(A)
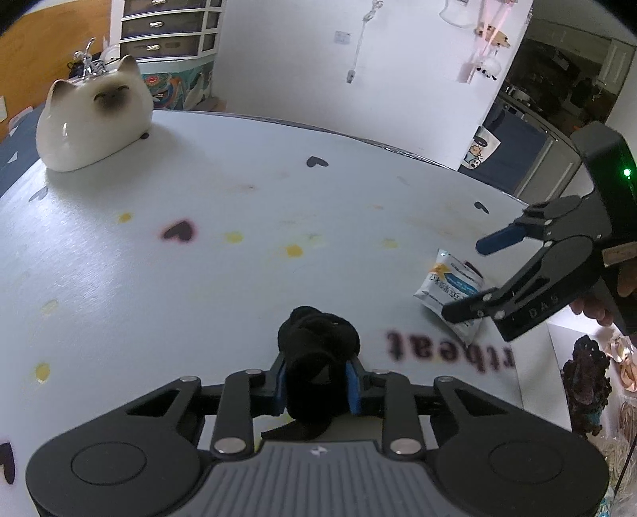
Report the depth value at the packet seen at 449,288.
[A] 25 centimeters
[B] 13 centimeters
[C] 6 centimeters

A

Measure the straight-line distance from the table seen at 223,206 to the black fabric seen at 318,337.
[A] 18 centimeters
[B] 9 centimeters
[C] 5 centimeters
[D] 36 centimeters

A

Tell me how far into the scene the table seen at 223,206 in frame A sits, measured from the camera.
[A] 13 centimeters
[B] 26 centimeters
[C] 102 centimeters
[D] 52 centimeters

B

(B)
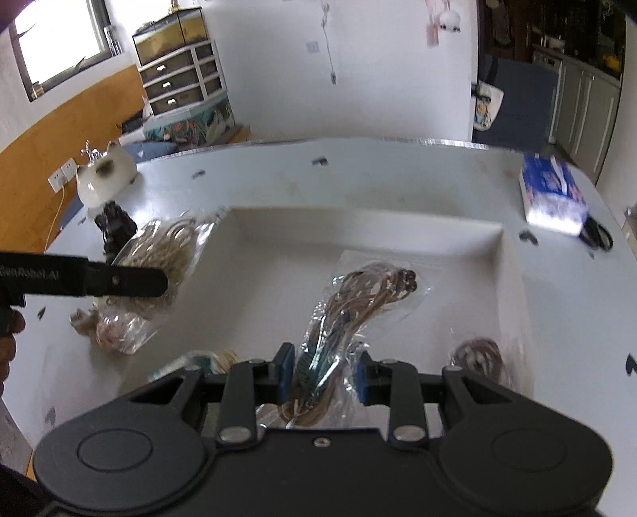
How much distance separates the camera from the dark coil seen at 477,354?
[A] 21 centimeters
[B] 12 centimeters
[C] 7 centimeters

A

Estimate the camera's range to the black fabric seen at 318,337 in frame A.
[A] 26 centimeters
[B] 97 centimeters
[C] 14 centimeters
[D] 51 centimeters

C

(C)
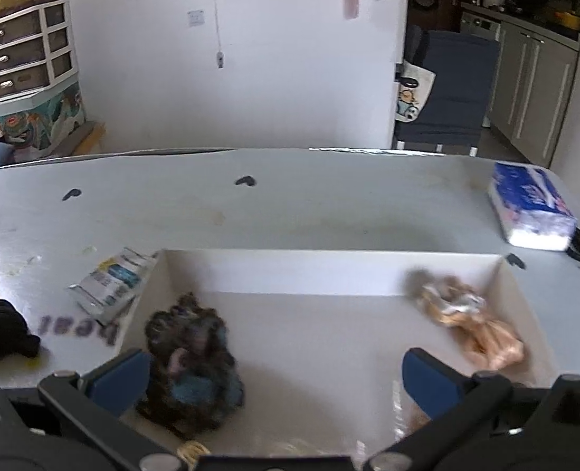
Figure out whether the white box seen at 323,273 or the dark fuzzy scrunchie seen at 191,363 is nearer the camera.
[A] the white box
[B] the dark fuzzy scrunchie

B

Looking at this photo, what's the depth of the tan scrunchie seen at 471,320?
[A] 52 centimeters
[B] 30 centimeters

B

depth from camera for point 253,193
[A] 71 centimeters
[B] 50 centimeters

B

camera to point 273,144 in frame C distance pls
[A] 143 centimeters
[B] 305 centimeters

A

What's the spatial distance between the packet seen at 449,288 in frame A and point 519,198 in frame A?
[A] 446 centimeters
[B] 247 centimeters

B

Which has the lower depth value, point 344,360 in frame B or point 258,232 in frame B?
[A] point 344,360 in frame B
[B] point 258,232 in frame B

A

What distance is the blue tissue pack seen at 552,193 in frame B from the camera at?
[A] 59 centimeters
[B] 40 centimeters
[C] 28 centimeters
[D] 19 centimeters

C

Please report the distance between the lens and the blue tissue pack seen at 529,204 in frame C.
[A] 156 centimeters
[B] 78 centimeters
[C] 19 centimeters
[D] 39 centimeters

D

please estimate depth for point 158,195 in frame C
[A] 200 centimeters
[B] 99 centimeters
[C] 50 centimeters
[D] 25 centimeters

C

